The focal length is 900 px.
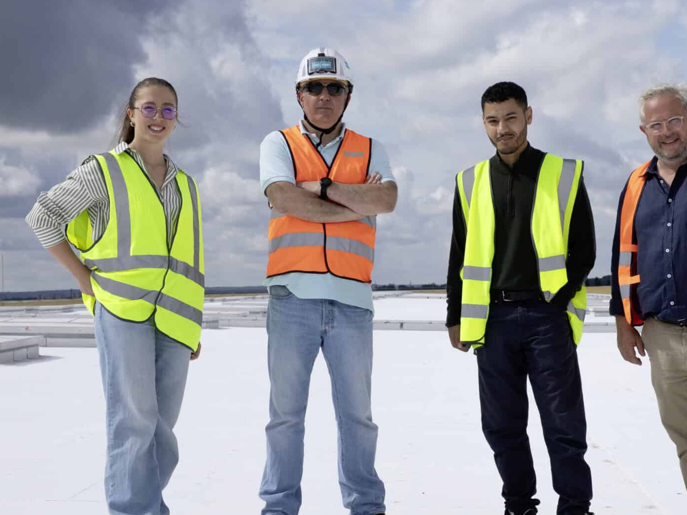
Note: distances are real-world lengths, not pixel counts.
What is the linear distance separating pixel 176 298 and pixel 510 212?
62.1 inches

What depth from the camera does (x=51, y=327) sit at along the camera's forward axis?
17.7 m

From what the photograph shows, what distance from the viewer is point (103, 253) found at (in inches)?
165

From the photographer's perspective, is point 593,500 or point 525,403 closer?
point 525,403

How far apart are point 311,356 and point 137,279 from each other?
865 millimetres

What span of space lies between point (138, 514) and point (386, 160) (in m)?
1.99

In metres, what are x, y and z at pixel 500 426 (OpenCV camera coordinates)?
(0.72, 0.78, 4.09)

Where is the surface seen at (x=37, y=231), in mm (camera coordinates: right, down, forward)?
(-1354, -114, 4237)

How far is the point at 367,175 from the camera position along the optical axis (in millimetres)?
4403

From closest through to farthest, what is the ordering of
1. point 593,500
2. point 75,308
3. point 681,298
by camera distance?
point 681,298 < point 593,500 < point 75,308

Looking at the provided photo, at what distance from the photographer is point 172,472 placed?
5052 millimetres

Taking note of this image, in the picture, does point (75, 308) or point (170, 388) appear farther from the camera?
point (75, 308)

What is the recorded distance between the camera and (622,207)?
13.8 feet

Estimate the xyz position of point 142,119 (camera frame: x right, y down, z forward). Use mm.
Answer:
(-907, -626, 4275)

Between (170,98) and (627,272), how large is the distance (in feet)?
7.48

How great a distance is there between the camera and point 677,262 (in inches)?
153

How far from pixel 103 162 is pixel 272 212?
0.78m

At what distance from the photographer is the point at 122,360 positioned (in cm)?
411

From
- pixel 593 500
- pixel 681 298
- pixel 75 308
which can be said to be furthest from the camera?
pixel 75 308

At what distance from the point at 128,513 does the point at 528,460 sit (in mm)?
1801

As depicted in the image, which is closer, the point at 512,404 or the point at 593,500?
the point at 512,404

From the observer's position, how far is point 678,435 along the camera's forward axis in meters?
4.00

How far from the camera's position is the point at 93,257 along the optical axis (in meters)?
4.21
